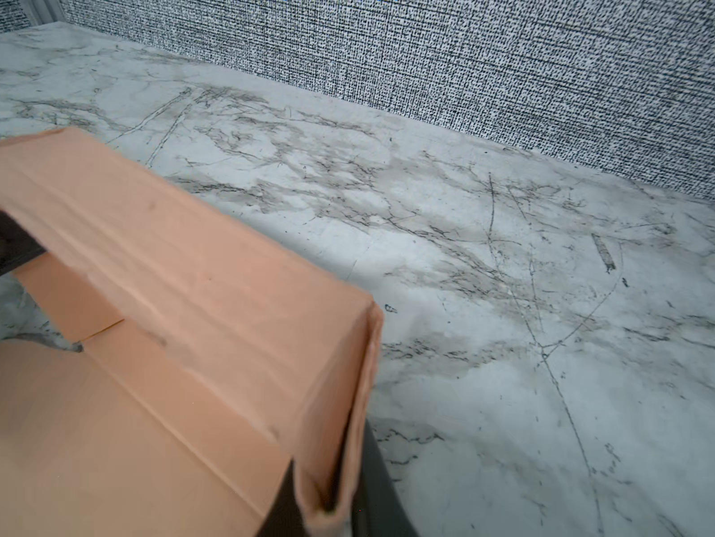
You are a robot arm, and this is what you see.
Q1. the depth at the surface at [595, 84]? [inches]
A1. Its depth is about 13.9 inches.

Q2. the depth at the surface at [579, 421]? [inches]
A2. Its depth is about 7.1 inches.

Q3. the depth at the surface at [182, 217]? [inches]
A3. Its depth is about 3.7 inches.

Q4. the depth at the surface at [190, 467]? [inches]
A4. Its depth is about 5.4 inches.

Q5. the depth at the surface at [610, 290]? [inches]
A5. Its depth is about 9.7 inches.

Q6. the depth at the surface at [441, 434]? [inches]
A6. Its depth is about 6.5 inches.

